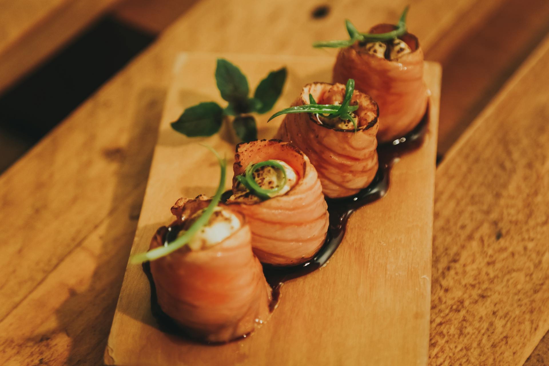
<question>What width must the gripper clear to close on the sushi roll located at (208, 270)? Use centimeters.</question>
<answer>About 3.5 cm.</answer>
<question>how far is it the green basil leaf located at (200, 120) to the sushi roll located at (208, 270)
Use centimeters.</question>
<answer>About 9.9 cm.</answer>
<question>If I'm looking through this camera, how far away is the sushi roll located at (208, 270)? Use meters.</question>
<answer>About 0.236 m.</answer>
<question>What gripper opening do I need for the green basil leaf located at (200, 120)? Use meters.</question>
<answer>About 0.014 m.</answer>
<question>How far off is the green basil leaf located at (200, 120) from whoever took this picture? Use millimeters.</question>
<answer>About 317 mm.</answer>
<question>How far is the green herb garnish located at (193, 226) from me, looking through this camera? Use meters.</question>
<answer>About 0.231 m.</answer>
